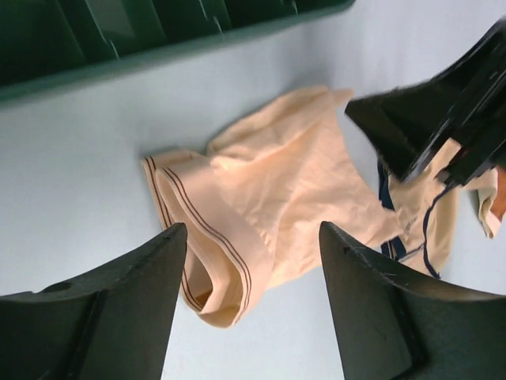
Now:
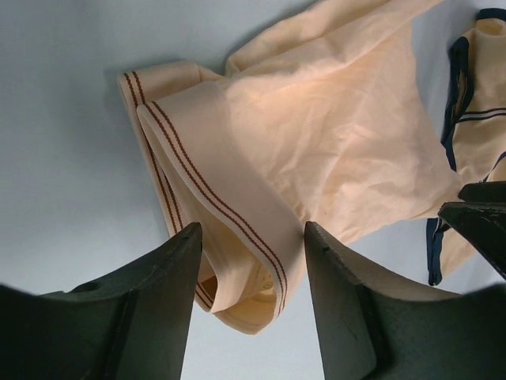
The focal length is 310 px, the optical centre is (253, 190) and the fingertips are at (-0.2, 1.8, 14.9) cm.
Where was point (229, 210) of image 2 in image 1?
[220, 235]
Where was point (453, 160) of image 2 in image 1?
[390, 203]
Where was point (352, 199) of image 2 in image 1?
[305, 233]
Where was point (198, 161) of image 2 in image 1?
[196, 204]
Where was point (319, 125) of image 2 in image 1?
[275, 182]
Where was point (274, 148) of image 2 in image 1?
[246, 198]
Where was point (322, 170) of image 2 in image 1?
[278, 211]
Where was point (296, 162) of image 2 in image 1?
[261, 206]
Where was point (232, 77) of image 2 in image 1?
[212, 155]
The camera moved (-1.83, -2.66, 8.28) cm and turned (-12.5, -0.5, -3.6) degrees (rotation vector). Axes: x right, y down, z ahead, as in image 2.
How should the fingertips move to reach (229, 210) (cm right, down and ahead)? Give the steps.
In image 1: (220, 235)
Lens distortion: small
Without the rotation = (220, 235) rotated by (12.5, 0.5, 3.6) degrees = (222, 165)
Disparity in y = 165 - 210 = -45 px
Pixels from centre = 165 - 190 = -25 px
Depth = (focal length * move down - pixels from centre * move ahead) / disparity = (310 * (-2.66) - (-25) * 8.28) / (-45) = (-824.6 - (-207)) / (-45) = -617.6 / (-45) = 13.7 cm
Right of the camera = (x - centre x) * depth / focal length = (229 - 253) * 13.7 / 310 = -1.1 cm
Down from the camera = (y - centre y) * depth / focal length = (210 - 190) * 13.7 / 310 = 0.9 cm
Offset = (right, down, depth) - fingertips = (-1.1, 0.9, 13.7) - (-0.2, 1.8, 14.9) = (-0.9, -0.9, -1.2) cm
Between the fingers? maybe
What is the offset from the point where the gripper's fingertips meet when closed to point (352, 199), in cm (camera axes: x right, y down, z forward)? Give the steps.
In image 1: (305, 233)
Lens distortion: small
Without the rotation = (305, 233) rotated by (12.5, 0.5, 3.6) degrees = (307, 168)
Disparity in x = 307 - 352 = -45 px
Pixels from centre = 307 - 253 = 54 px
Depth = (focal length * move right - pixels from centre * move ahead) / disparity = (310 * (-1.83) - 54 * 8.28) / (-45) = (-567.3 - 447.12) / (-45) = -1014.42 / (-45) = 22.5 cm
Right of the camera = (x - centre x) * depth / focal length = (352 - 253) * 22.5 / 310 = 7.2 cm
Down from the camera = (y - centre y) * depth / focal length = (199 - 190) * 22.5 / 310 = 0.7 cm
Offset = (right, down, depth) - fingertips = (7.2, 0.7, 22.5) - (-0.2, 1.8, 14.9) = (7.4, -1.1, 7.6) cm
Between the fingers? no
